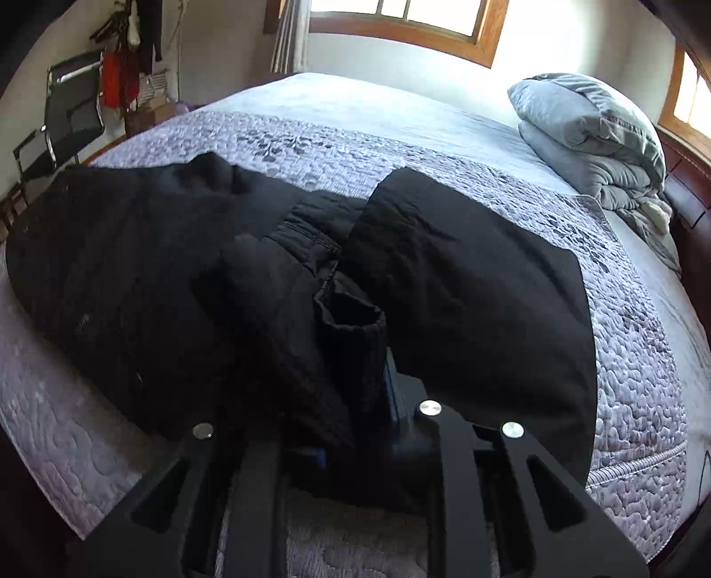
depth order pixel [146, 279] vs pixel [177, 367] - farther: Pixel [146, 279]
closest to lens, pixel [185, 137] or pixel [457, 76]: Pixel [185, 137]
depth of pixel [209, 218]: 179 mm
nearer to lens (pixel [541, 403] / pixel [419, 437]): Pixel [419, 437]
